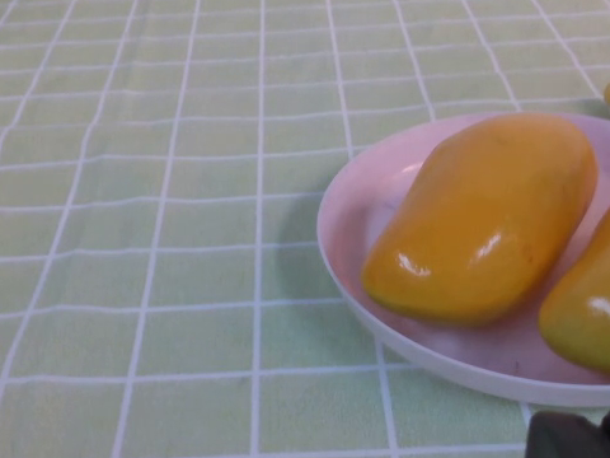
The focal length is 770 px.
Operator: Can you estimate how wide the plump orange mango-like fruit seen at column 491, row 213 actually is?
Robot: approx. 6.4 cm
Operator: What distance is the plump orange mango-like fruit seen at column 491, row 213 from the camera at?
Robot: approx. 27.8 cm
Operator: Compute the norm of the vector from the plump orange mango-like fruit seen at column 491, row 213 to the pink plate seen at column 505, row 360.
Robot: approx. 5.6 cm
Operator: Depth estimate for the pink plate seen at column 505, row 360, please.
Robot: approx. 29.1 cm
